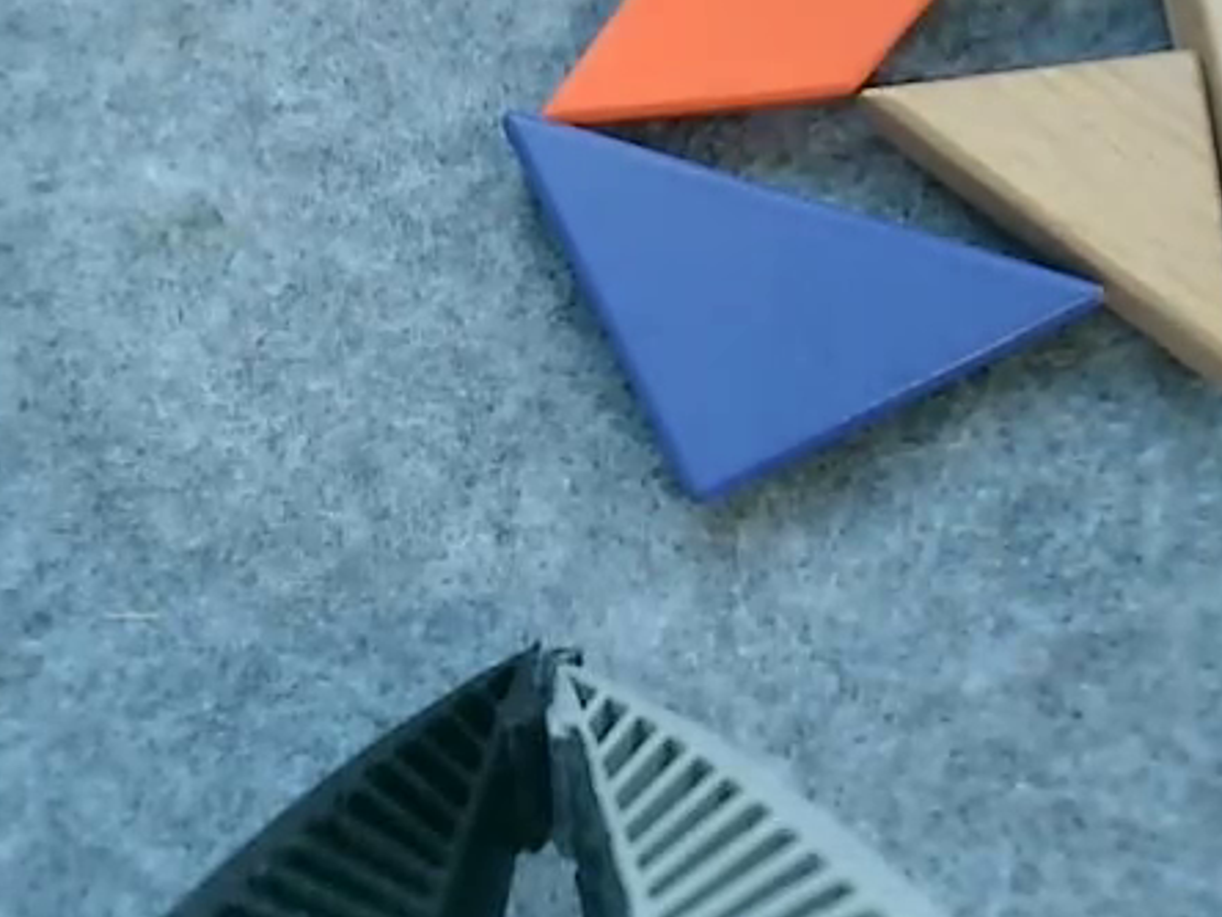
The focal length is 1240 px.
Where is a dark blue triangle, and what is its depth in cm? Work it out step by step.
Pixel: (799, 296)
Edges: (718, 494), (806, 198)
Span in the image = sqrt((806 - 718)**2 + (494 - 198)**2) = 309 px
Actual span ~ 3.1 cm
Depth = focal length * actual span / span in the image = 1240 * 3.1 / 309 = 12.4 cm
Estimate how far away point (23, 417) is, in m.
0.144
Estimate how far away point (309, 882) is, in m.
0.093
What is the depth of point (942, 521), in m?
0.132
